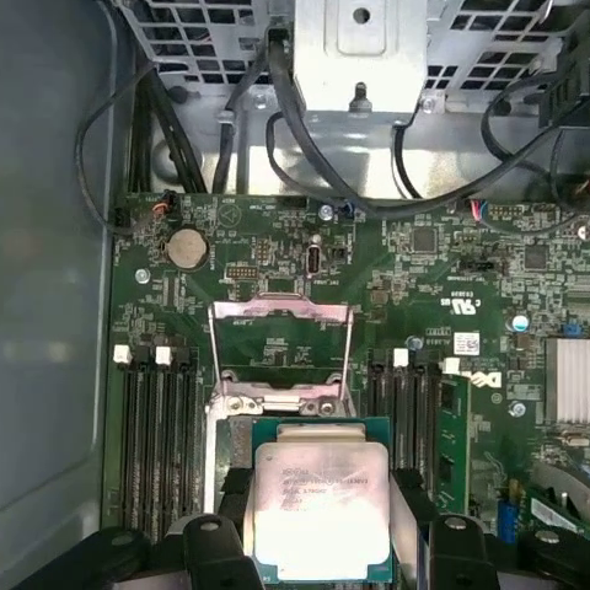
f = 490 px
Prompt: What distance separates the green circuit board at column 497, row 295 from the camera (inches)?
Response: 9.9

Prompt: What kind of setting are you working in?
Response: Inside an open computer case

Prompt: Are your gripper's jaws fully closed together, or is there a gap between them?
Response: Open, with a gap between them

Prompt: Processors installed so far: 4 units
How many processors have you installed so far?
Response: I have installed 4 processors so far.

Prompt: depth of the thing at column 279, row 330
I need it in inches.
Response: 9.9

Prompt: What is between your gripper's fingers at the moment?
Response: A CPU with a silver metal top and a green edge is between the fingers.

